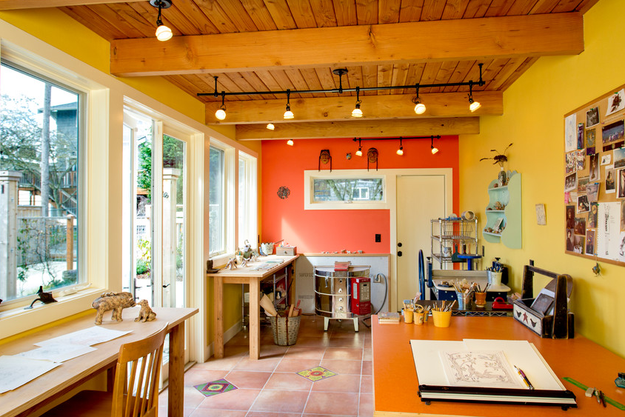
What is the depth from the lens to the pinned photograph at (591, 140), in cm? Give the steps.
Edge pixels: (590, 128), (590, 155)
Physical size parallel to the image plane ~ 14.5 cm
Size in the image = 155 - 128 = 27 px
Focal length ~ 400 px
Depth = focal length * physical size / size in the image = 400 * 14.5 / 27 = 214.8 cm
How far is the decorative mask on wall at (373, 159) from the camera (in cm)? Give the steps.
Edge pixels: (368, 148), (368, 170)
Physical size parallel to the image plane ~ 31.5 cm
Size in the image = 170 - 148 = 22 px
Depth = focal length * physical size / size in the image = 400 * 31.5 / 22 = 572.7 cm
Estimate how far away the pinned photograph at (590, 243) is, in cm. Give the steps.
Edge pixels: (591, 229), (590, 255)
Physical size parallel to the image plane ~ 13.9 cm
Size in the image = sqrt((591 - 590)**2 + (255 - 229)**2) = 26 px
Depth = focal length * physical size / size in the image = 400 * 13.9 / 26 = 213.8 cm
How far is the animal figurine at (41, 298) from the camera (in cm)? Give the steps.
Edge pixels: (28, 307), (56, 300)
Physical size parallel to the image plane ~ 15.5 cm
Size in the image = sqrt((56 - 28)**2 + (307 - 300)**2) = 29 px
Depth = focal length * physical size / size in the image = 400 * 15.5 / 29 = 213.8 cm
